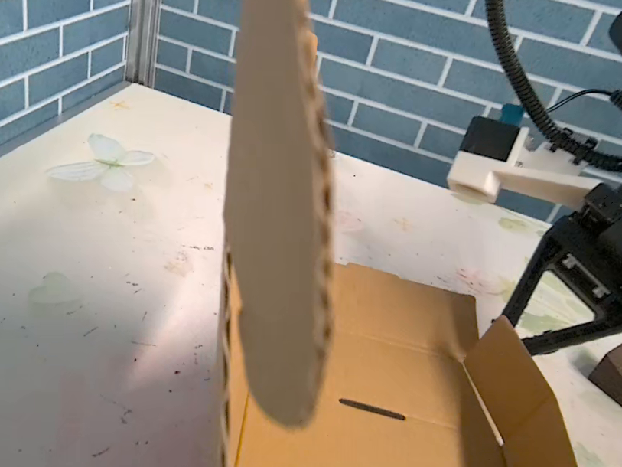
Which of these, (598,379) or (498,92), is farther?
(498,92)

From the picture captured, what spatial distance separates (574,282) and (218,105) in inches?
20.94

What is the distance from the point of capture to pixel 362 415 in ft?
1.107

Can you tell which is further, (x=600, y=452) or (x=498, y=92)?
(x=498, y=92)

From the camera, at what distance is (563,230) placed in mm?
337

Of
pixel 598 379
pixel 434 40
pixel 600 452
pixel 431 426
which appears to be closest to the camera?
pixel 431 426

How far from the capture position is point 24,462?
256 mm

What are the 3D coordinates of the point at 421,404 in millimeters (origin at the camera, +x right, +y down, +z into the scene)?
(66, 102, 359)

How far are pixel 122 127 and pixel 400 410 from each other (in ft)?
1.321

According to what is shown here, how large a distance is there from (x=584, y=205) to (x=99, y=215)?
35.3 cm

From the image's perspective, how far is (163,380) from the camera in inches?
12.69

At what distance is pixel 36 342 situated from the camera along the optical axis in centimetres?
31.2

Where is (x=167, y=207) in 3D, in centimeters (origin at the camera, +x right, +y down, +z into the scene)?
(-13.7, -2.2, 46.4)

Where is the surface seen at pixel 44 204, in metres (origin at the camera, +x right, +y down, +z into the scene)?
(-0.234, -0.022, 0.414)

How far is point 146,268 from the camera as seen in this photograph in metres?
0.394

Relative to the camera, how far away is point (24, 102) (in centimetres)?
50.8

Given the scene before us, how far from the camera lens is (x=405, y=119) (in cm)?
70.0

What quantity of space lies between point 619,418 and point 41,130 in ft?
1.889

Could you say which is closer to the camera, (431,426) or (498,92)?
(431,426)

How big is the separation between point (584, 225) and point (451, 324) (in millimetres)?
114

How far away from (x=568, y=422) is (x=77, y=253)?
0.375 meters

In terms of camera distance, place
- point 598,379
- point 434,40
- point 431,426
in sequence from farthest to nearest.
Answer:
point 434,40 → point 598,379 → point 431,426

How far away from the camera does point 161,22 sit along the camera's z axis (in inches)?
27.43
